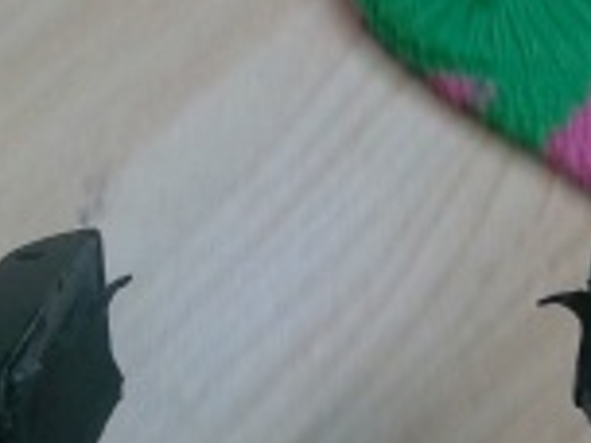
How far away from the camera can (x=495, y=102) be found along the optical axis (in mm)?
171

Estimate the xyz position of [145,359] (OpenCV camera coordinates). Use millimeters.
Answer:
(-27, 25, 149)

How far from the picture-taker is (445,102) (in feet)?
0.588

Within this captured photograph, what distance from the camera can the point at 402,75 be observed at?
18.3 cm

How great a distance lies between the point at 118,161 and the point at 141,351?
0.139ft

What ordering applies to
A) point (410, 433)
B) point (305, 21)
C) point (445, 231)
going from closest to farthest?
1. point (410, 433)
2. point (445, 231)
3. point (305, 21)

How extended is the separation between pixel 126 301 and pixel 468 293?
0.063 m

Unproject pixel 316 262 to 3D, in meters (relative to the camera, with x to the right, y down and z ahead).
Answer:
(0.004, 0.008, 0.160)

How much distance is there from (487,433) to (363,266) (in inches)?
1.51

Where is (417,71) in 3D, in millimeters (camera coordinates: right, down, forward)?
(26, -31, 183)

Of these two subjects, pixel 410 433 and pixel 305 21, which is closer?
pixel 410 433

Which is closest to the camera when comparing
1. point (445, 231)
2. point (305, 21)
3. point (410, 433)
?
point (410, 433)

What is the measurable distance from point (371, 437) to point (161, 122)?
0.078 metres

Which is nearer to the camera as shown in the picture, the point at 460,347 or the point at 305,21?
the point at 460,347

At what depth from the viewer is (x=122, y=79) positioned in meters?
0.182

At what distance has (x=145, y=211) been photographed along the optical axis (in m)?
0.165

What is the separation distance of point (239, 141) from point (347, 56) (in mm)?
32

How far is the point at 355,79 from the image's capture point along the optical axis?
7.19 inches

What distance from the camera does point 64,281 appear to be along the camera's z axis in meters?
0.091

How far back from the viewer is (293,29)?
190 millimetres

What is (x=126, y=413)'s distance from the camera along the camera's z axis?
0.143 m

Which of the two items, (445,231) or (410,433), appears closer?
(410,433)

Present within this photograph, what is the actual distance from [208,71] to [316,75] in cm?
2.3
